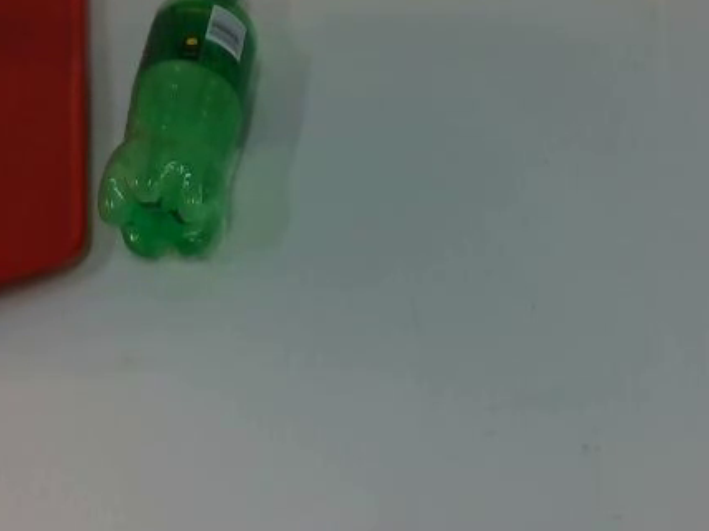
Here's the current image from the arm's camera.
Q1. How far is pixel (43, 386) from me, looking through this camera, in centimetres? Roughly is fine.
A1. Around 48 cm.

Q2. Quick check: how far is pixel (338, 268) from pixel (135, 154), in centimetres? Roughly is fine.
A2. Around 11 cm, point to point.

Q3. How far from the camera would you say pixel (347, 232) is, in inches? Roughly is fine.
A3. 21 in.

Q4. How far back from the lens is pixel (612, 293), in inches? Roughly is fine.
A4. I'd estimate 20 in.

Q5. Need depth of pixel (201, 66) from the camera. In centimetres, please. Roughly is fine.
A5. Pixel (201, 66) sits about 55 cm away.

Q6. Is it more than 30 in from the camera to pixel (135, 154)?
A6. No

